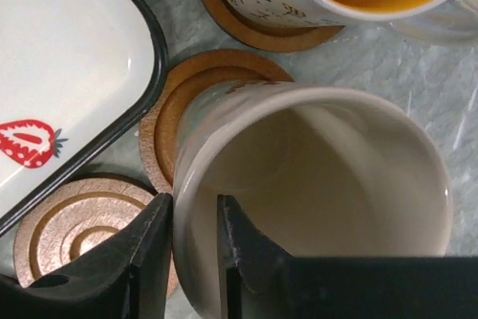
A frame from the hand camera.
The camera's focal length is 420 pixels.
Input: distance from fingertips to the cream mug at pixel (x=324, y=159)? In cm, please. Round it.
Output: The distance separating the cream mug at pixel (x=324, y=159) from the fingertips is 8 centimetres.
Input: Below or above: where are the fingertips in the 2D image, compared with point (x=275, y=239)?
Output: In the 2D image, the fingertips are above point (x=275, y=239).
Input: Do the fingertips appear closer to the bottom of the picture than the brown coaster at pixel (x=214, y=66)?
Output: Yes.
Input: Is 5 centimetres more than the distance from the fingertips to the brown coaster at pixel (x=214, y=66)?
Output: No.
